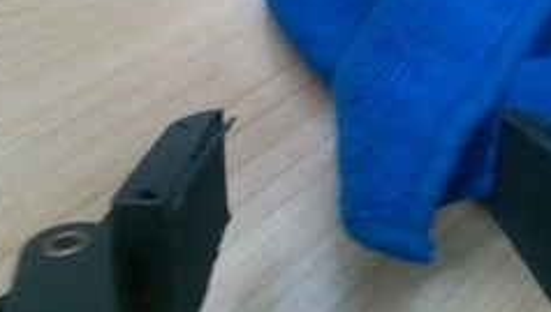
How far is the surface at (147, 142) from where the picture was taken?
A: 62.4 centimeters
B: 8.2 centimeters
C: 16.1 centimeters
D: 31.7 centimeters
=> C
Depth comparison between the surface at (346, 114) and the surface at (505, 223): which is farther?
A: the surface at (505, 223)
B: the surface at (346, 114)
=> B
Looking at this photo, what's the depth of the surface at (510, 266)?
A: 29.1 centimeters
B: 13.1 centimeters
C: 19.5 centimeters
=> B
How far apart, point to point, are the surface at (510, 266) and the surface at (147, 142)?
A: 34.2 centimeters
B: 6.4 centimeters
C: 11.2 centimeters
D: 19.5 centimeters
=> C
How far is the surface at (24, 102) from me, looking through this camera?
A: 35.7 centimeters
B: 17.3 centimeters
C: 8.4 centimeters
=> B
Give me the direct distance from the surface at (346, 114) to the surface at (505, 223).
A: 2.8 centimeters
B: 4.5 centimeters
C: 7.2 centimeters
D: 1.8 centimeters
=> B
